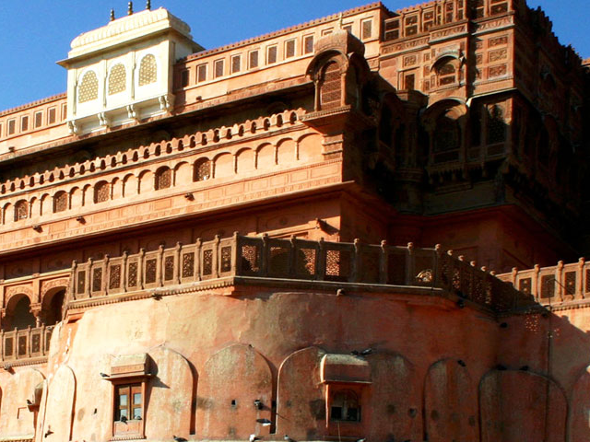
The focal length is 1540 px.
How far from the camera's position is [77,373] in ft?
83.2

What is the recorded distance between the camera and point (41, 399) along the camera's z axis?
94.7 feet

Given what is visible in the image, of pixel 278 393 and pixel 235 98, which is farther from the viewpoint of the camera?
pixel 235 98

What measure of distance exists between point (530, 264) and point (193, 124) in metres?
8.76

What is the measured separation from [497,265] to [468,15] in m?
5.69

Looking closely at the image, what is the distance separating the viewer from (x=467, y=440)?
988 inches

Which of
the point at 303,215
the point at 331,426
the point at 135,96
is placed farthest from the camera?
the point at 135,96

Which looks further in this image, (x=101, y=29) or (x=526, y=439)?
(x=101, y=29)

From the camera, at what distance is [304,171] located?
105ft

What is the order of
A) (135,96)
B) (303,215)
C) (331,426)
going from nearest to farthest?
1. (331,426)
2. (303,215)
3. (135,96)

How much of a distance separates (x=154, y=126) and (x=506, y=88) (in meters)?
8.97

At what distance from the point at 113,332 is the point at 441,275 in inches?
213

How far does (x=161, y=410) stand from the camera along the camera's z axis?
23895 mm

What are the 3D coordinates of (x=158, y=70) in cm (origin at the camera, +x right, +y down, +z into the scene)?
(-337, -373, 3798)

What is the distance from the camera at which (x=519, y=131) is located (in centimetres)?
3320

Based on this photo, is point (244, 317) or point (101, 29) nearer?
point (244, 317)

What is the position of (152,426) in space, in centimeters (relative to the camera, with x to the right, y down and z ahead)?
(-221, 320, 2387)

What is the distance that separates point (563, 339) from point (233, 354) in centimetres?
560

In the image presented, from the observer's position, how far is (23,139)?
134 ft

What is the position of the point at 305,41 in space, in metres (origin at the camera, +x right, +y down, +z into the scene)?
(0.24, -4.15, 35.88)

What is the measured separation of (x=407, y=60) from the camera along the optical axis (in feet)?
114

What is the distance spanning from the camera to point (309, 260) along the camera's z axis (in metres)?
24.6

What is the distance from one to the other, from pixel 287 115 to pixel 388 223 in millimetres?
3226
